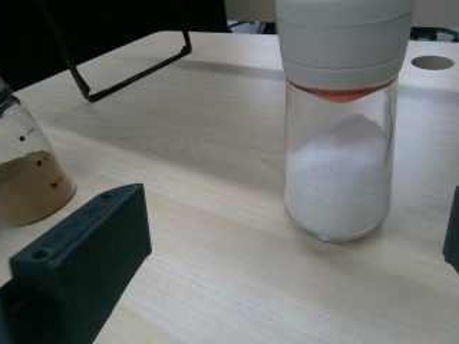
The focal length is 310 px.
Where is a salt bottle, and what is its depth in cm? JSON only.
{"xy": [343, 36], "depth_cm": 13.3}
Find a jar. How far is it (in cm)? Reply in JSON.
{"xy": [20, 182], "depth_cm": 23.7}
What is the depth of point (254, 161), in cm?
28.2
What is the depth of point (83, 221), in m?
0.069
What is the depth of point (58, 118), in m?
0.389
